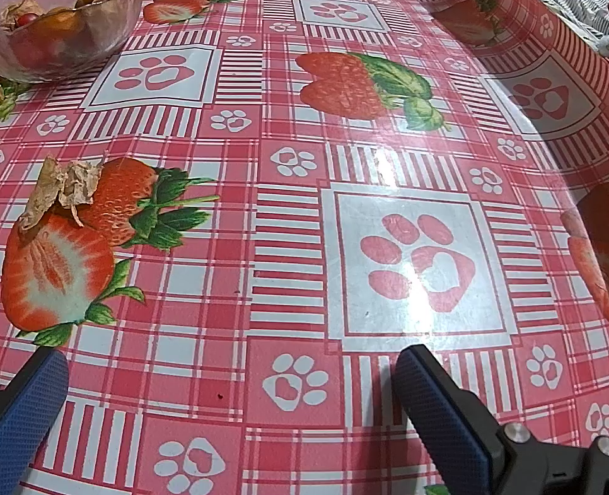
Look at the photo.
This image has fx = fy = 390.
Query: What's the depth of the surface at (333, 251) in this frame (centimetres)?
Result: 14.2 centimetres
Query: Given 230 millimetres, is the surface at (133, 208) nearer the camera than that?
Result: Yes
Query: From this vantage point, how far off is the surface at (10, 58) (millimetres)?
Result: 162 millimetres
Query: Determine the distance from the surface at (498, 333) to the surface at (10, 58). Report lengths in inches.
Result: 11.3 inches
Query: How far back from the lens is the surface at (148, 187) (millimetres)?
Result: 148 millimetres
